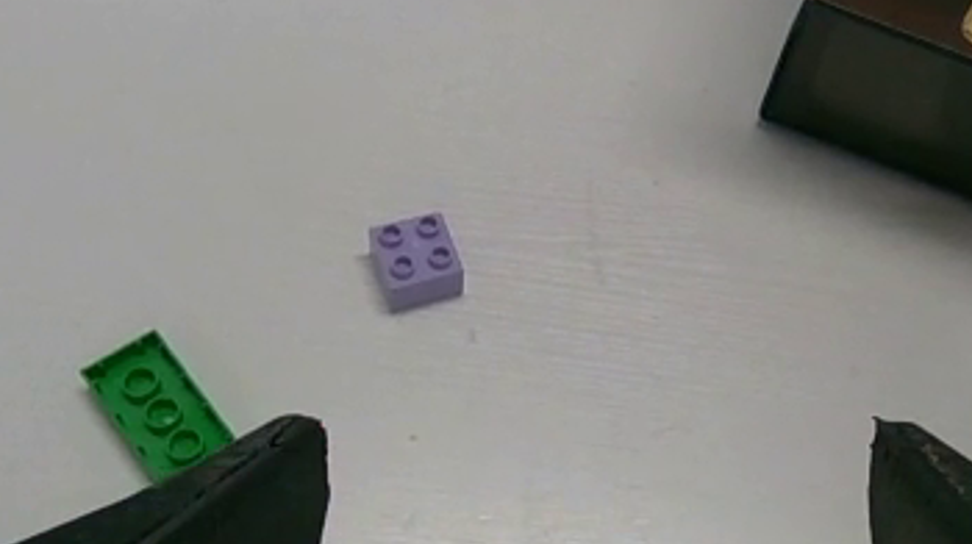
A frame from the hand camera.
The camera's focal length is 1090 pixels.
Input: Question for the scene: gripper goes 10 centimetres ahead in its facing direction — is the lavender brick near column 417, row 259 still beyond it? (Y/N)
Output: Y
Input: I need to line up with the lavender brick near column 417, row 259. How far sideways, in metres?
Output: Maybe 0.085 metres left.
